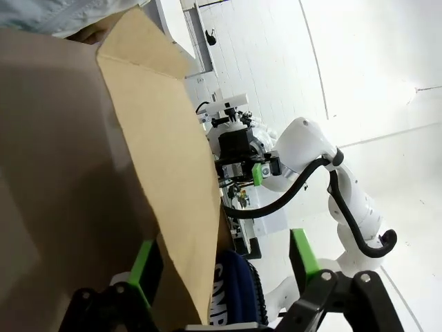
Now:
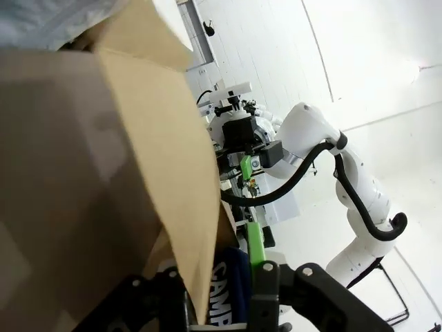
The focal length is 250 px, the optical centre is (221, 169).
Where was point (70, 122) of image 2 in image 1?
[82, 114]
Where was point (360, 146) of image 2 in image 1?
[353, 163]
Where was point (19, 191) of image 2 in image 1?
[32, 175]
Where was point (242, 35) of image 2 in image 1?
[242, 47]
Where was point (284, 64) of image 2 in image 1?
[282, 78]
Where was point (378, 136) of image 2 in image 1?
[370, 155]
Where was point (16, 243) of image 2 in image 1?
[25, 225]
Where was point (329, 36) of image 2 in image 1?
[328, 53]
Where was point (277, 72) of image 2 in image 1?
[274, 85]
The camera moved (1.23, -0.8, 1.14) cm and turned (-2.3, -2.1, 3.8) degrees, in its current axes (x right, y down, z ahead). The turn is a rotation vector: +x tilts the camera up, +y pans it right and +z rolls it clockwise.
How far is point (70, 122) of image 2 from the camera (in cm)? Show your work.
In image 1: (82, 114)
Lens distortion: too large to triangulate
Estimated depth ≈ 19.2 cm
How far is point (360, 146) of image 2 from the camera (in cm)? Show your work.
In image 1: (353, 163)
Lens distortion: too large to triangulate
Estimated depth ≈ 397.8 cm
